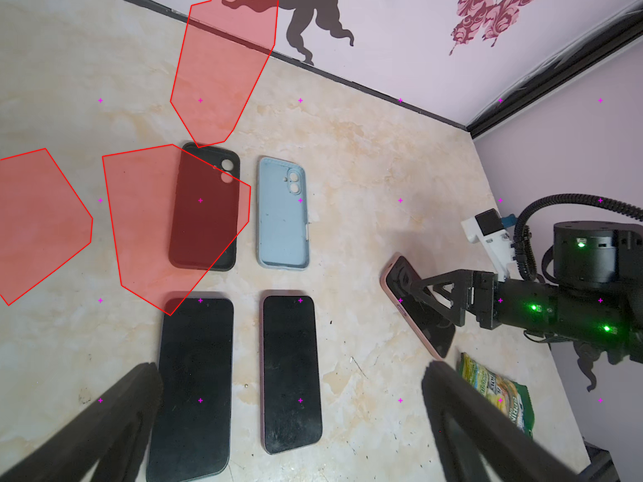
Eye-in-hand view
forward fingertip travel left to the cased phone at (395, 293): 27cm
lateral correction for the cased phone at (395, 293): Right
